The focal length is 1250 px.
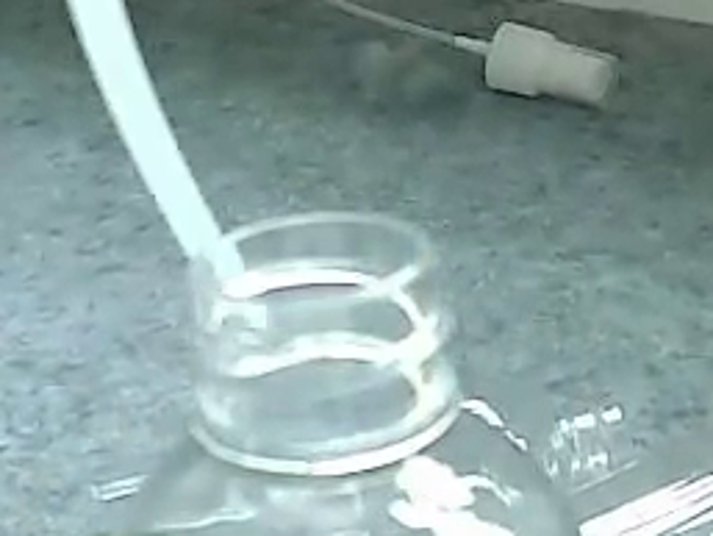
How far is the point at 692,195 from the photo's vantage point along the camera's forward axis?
14.60 inches

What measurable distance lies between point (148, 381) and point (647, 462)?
0.419ft

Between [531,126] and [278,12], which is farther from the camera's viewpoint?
[278,12]

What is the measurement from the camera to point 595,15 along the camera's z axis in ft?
1.571

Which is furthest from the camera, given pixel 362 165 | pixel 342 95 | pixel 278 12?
pixel 278 12

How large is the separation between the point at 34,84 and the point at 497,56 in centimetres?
17.2

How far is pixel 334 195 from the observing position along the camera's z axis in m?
0.389

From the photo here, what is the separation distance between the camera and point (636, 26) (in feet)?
1.528

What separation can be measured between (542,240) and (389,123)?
0.086 m

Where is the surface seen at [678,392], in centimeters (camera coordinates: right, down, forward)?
(7.8, 3.0, 30.2)

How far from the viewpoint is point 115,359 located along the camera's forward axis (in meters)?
0.331

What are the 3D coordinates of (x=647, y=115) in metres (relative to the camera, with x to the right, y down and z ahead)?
(0.096, -0.050, 0.412)

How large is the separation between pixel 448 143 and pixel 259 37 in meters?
0.112

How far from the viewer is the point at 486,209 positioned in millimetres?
375

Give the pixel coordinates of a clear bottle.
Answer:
(314, 498)

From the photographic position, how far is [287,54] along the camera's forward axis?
0.472 meters

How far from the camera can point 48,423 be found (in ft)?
1.027
